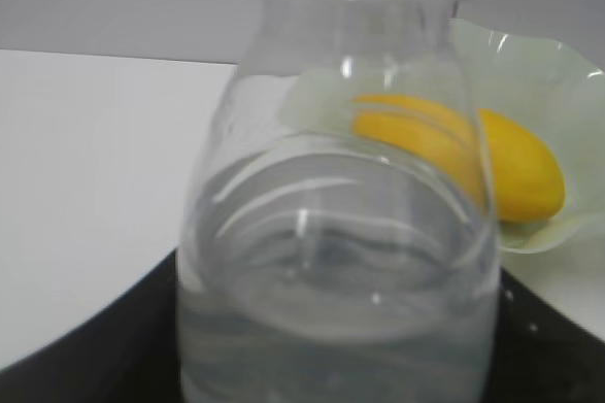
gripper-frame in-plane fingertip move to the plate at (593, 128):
16.9 cm right and 3.3 cm down
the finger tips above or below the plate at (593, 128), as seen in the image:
below
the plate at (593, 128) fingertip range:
26.6 cm
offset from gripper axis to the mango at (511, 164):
9.8 cm right and 3.2 cm down
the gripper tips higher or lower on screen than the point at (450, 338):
higher
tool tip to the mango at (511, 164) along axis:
14.3 cm
